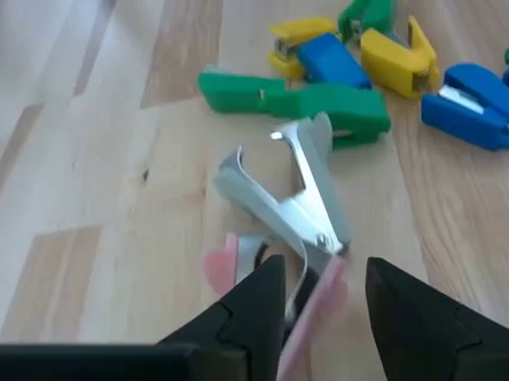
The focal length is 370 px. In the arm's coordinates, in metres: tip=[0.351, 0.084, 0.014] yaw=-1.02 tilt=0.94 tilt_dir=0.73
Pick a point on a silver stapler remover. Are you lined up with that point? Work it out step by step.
Silver stapler remover: at (305, 219)
Spot straight below the gripper: (338, 298)
Offset right in the picture ≈ -0.010 m
Offset up in the picture ≈ 0.026 m
Picture right, in the arm's axes = (cos(yaw), sin(yaw)) = (cos(-1.02), sin(-1.02)) = (0.523, -0.852)
Picture up, in the arm's axes = (-sin(yaw), cos(yaw)) = (0.852, 0.523)
Move = offset right × picture right + offset up × picture up = -0.010 × (0.523, -0.852) + 0.026 × (0.852, 0.523) = (0.017, 0.022) m
New position = tip + move = (0.351, 0.084) + (0.017, 0.022) = (0.368, 0.106) m
Length of the move = √(0.017² + 0.022²) = 0.028 m
Lined up (within 0.02 m)? 0.028 ≥ 0.02, so no
